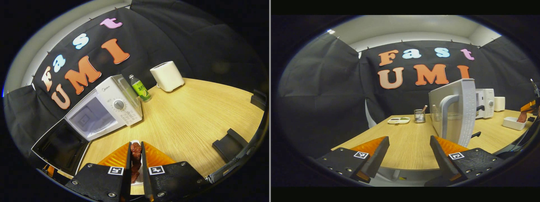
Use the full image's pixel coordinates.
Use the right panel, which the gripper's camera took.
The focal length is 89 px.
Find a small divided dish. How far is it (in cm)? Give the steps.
Location: (399, 120)
Opposite edges: (387, 121), (409, 120)
Size in the image = √((409 - 387)² + (121 - 120)²) = 22 px
Actual size ≈ 17.1 cm
Depth = focal length × actual size / size in the image = 89 × 17.1 / 22 = 69.2 cm
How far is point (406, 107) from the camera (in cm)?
103.4
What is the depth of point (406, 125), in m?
0.561
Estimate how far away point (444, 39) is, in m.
0.951
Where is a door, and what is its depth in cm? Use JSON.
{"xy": [463, 112], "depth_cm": 13.8}
